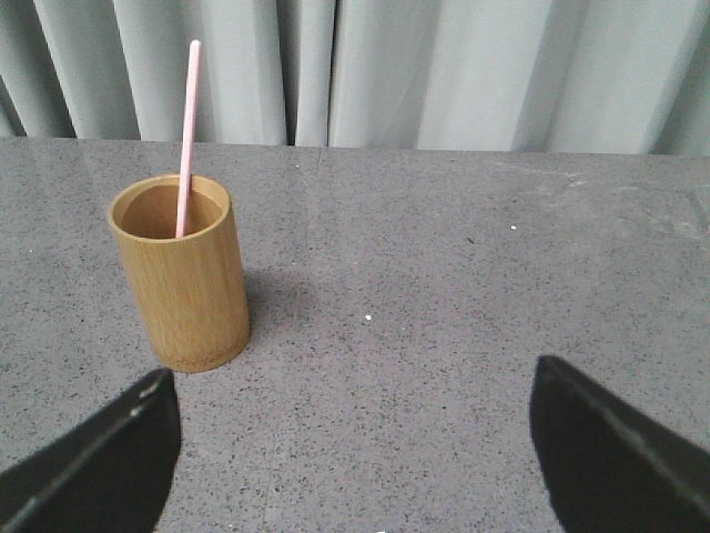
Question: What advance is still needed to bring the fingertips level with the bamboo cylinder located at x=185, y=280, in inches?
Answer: 9.0

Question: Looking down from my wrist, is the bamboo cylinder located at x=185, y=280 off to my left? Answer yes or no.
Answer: Yes.

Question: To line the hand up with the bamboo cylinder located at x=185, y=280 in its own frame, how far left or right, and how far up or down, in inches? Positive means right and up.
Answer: [-4.4, -2.8]

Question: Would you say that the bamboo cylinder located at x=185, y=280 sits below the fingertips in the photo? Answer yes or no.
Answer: No.

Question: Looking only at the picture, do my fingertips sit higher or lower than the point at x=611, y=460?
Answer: Higher.

